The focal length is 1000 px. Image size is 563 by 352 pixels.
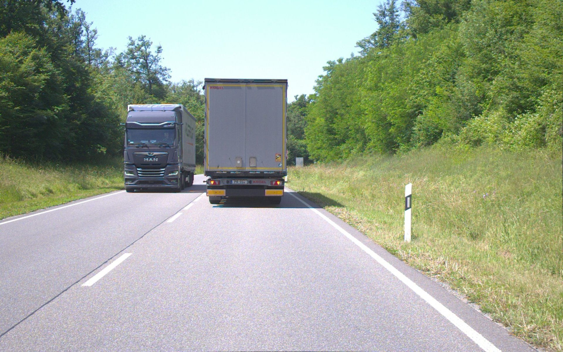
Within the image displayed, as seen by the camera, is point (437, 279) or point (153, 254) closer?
point (437, 279)

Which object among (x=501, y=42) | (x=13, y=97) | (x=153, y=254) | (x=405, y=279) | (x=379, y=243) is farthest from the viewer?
(x=13, y=97)

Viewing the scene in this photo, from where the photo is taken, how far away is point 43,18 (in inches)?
2684

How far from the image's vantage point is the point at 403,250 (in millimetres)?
16421

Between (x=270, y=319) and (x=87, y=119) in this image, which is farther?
(x=87, y=119)

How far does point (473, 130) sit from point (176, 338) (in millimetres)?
36424

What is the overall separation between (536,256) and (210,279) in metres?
5.14

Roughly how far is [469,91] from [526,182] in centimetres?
1945

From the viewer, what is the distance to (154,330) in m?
8.97

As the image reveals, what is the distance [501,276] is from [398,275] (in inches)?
52.9

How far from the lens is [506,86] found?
37818 mm

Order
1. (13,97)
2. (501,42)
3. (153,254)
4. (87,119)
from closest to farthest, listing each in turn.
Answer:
(153,254) → (501,42) → (13,97) → (87,119)

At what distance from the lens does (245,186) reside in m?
31.5

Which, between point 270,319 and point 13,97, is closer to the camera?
point 270,319

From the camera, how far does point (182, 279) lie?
12.6m

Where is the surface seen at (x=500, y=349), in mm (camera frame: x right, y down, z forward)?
(1795, 1429, 8160)

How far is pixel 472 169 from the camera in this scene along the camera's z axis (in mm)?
37057

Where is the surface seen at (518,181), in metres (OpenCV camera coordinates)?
(6.84, 0.26, 28.78)

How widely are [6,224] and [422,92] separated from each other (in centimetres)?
3841

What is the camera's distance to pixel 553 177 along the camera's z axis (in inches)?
989

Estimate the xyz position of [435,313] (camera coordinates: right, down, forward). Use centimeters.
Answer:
(156, 141, 1008)

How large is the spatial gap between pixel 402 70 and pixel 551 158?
102ft

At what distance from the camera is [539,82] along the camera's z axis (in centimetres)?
3661
